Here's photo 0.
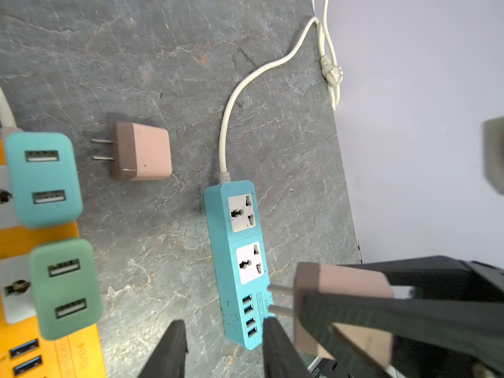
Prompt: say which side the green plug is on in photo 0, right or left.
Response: left

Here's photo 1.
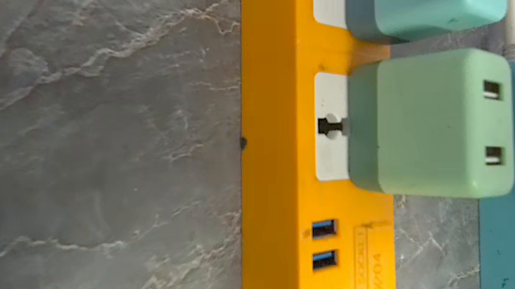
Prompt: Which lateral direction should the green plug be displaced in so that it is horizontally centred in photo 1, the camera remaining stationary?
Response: left

